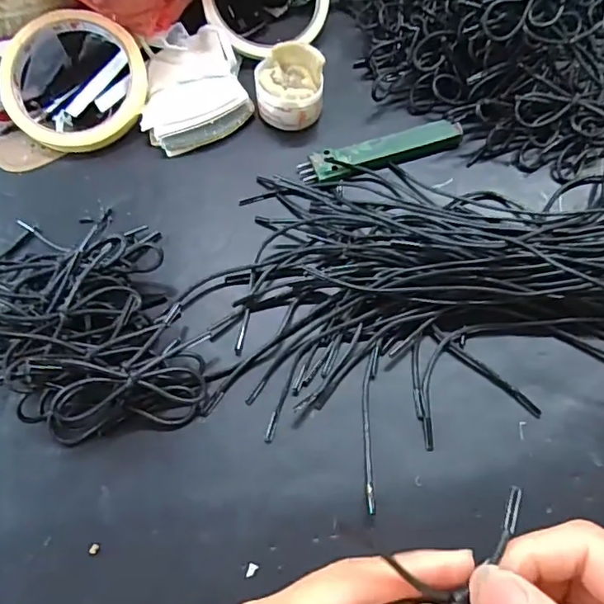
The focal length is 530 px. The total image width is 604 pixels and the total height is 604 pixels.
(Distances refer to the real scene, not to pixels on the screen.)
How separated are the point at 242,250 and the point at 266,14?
21.0 cm

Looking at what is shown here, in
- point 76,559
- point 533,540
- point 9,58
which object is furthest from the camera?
point 9,58

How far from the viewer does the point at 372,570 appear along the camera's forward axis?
17.9 centimetres

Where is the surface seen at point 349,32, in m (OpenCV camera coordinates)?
(0.036, -0.206, 0.409)

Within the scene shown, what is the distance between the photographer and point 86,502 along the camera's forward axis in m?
0.259

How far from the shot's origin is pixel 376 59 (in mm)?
390

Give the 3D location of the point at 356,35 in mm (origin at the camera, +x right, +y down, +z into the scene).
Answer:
(42, -204, 409)

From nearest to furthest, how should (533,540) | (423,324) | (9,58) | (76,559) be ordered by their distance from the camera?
1. (533,540)
2. (76,559)
3. (423,324)
4. (9,58)

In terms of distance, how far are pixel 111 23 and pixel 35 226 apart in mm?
145

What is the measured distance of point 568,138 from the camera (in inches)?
13.63

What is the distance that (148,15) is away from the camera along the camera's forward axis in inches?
14.03

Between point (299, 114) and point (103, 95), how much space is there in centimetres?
13.1

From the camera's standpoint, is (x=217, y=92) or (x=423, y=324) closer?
(x=423, y=324)

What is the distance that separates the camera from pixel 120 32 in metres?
0.352

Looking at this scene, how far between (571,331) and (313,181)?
0.581 feet

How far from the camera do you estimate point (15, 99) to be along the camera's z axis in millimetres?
349

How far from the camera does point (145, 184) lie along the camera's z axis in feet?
1.136

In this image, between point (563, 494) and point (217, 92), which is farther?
point (217, 92)

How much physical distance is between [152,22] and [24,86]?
0.095 meters

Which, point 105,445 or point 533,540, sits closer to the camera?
point 533,540

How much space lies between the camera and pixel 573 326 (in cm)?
29.8

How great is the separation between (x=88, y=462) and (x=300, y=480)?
10.7 cm

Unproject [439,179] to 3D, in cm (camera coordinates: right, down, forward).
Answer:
(8.9, -7.9, 34.5)
